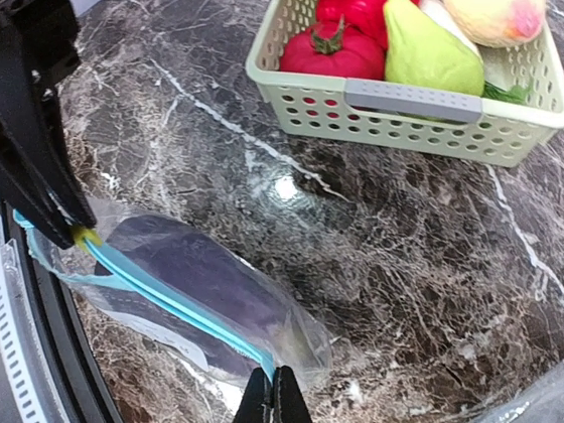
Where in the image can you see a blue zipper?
[174, 301]

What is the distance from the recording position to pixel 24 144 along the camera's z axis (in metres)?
0.093

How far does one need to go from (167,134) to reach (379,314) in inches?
9.37

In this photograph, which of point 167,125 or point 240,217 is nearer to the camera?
point 240,217

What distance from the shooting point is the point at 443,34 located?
0.181m

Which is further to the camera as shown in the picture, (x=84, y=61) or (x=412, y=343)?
(x=84, y=61)

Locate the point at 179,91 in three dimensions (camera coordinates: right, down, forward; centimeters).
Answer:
(-10.2, -12.1, 32.2)

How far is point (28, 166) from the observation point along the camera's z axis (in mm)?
103

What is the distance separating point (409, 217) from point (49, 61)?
238 millimetres

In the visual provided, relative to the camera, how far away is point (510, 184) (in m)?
0.227

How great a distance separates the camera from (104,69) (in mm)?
368

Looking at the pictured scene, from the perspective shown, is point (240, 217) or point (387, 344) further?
point (240, 217)

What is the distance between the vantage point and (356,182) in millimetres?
253

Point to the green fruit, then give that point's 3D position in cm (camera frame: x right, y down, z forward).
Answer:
(428,54), at (8.9, -9.4, 18.0)

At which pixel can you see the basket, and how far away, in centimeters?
(413, 99), 17.2 centimeters

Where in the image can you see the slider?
[85, 234]

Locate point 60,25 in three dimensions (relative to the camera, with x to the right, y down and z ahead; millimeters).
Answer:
(-93, -79, 110)

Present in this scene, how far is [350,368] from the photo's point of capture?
20.8 cm

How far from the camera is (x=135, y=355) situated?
0.777 ft

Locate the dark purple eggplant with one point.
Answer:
(195, 266)

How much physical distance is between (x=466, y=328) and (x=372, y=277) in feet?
0.251

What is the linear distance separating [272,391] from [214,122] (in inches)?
10.17
